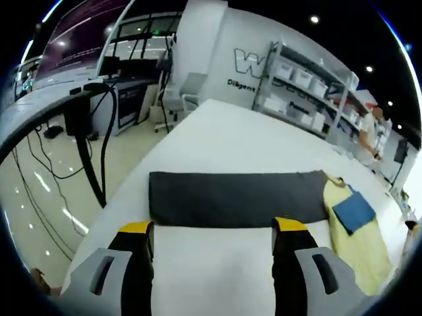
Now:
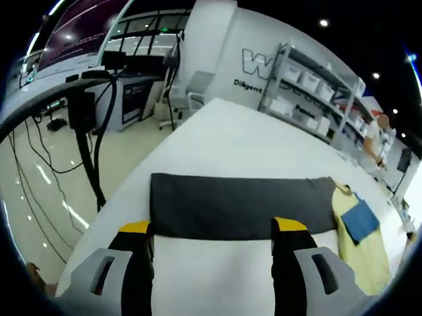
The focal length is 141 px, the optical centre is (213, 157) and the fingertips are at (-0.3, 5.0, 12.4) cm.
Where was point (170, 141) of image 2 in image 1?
[166, 141]
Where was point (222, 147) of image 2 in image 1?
[215, 145]
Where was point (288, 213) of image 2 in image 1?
[278, 204]
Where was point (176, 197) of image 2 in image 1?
[173, 193]
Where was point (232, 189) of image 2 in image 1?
[225, 184]
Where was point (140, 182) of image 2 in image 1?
[139, 182]
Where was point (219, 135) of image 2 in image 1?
[213, 135]
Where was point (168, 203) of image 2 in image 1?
[166, 200]
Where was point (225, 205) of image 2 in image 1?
[219, 198]
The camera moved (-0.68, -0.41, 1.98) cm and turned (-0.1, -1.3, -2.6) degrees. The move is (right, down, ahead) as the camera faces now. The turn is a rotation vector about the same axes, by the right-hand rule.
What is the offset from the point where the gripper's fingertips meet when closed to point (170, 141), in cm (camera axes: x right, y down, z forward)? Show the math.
Match in image 1: (166, 141)
Lens distortion: small
Without the rotation = (166, 141) rotated by (0.1, 1.3, 2.6) degrees = (170, 139)
Shift in y = 139 - 141 = -2 px, too small to triangulate
Depth by eye: about 26.9 cm
Right of the camera: about -8.7 cm
Down from the camera: about -3.2 cm
From the fingertips = (right, down, depth) - fingertips = (-8.7, -3.2, 26.9) - (-0.3, 5.0, 12.4) = (-8.4, -8.2, 14.5) cm
Between the fingers? no
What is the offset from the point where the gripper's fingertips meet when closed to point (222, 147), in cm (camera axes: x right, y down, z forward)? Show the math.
Match in image 1: (215, 145)
Lens distortion: small
Without the rotation = (215, 145) rotated by (0.1, 1.3, 2.6) degrees = (219, 145)
Shift in x = 219 - 222 = -3 px, too small to triangulate
Depth by eye: about 30.5 cm
Right of the camera = (x - centre x) * depth / focal length = (222 - 213) * 30.5 / 141 = 1.9 cm
Down from the camera = (y - centre y) * depth / focal length = (147 - 157) * 30.5 / 141 = -2.2 cm
From the fingertips = (right, down, depth) - fingertips = (1.9, -2.2, 30.5) - (-0.3, 5.0, 12.4) = (2.2, -7.2, 18.1) cm
Between the fingers? no
